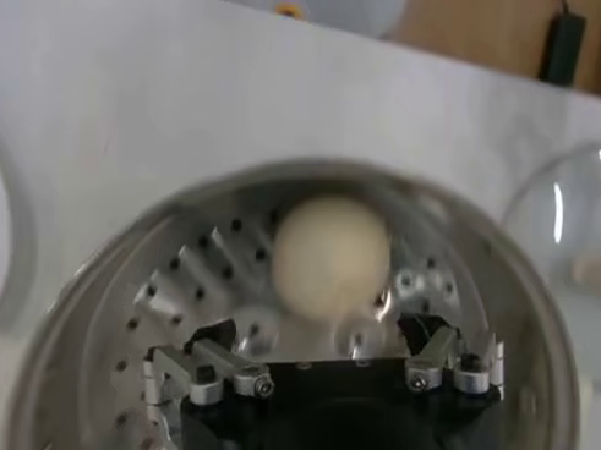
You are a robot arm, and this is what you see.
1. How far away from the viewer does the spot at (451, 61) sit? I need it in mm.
approximately 429 mm
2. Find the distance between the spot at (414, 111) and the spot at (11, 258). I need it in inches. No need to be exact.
approximately 17 in
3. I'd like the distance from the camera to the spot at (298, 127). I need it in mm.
approximately 413 mm
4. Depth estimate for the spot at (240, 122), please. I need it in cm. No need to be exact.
approximately 40 cm
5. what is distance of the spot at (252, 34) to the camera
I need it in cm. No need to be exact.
approximately 39 cm
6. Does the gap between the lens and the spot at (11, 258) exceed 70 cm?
no
